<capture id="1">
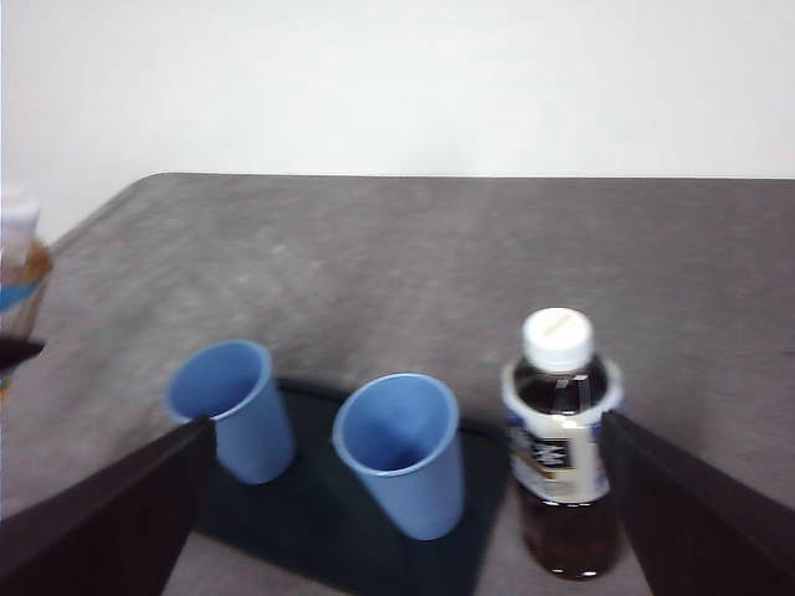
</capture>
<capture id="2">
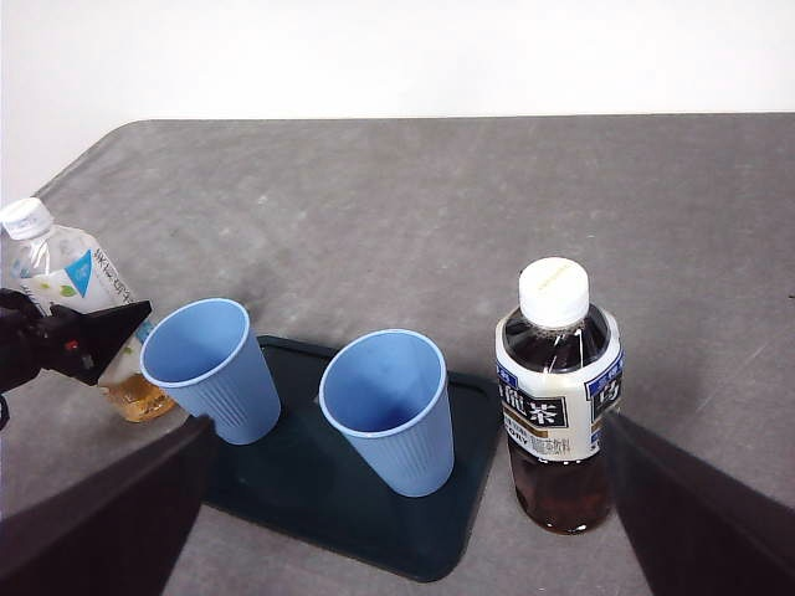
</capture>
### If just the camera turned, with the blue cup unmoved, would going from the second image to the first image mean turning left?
Yes

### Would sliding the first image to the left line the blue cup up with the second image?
Yes

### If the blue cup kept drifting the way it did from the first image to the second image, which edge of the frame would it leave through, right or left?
Left

